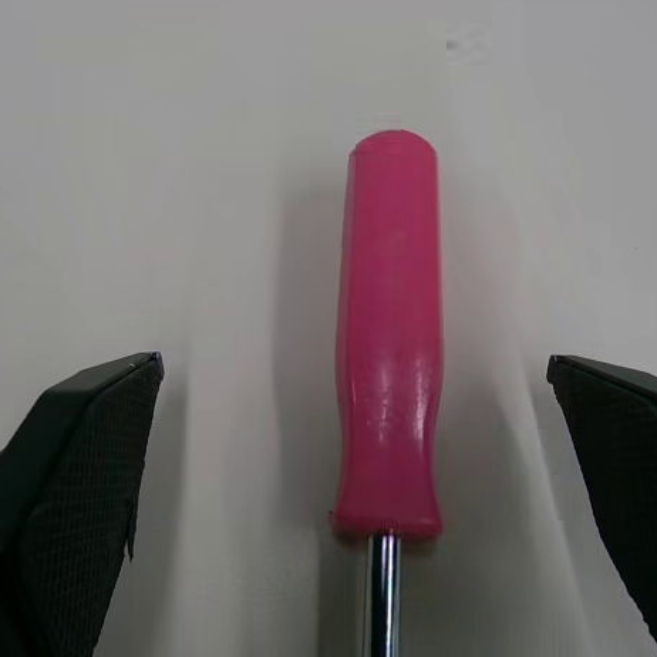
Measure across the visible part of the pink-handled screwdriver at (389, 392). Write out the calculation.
Real span ≈ 1.8 cm
Edge pixels: (337, 392), (439, 393)
Apparent span = √((439 − 337)² + (393 − 392)²) = 102 px
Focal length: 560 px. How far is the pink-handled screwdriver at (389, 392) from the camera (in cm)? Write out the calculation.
Distance = focal length × real span / apparent span = 560 × 1.8 / 102 = 9.9 cm
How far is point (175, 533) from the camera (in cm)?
9.8
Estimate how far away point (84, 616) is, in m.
0.067
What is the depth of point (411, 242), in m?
0.104
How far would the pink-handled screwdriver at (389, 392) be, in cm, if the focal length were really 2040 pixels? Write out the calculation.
Distance = focal length × real span / apparent span = 2040 × 1.8 / 102 = 36.0 cm
